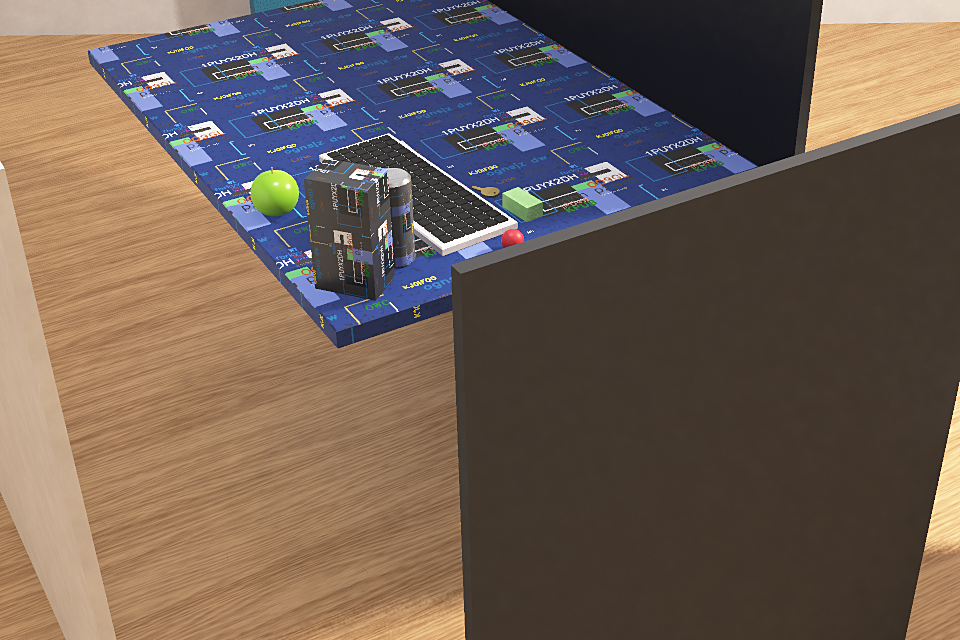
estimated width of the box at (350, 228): 0.11 meters.
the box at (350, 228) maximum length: 0.18 meters.
